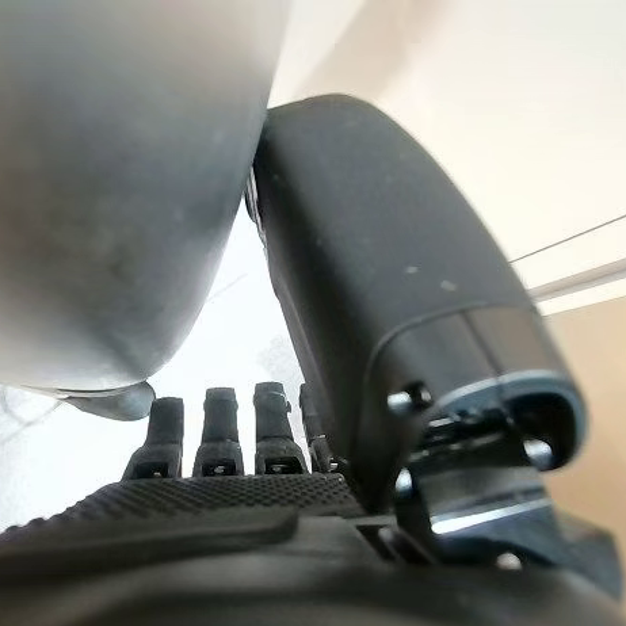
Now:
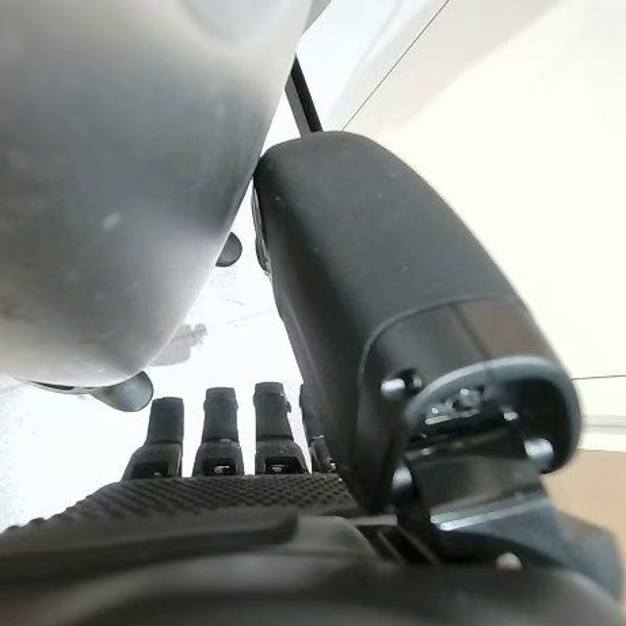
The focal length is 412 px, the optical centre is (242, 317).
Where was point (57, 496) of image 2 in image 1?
hidden
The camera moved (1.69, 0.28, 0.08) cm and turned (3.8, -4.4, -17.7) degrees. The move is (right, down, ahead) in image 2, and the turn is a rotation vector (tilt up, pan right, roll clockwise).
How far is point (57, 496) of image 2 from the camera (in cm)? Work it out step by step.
In image 1: hidden, so can't triangulate
Estimated depth: about 62.2 cm
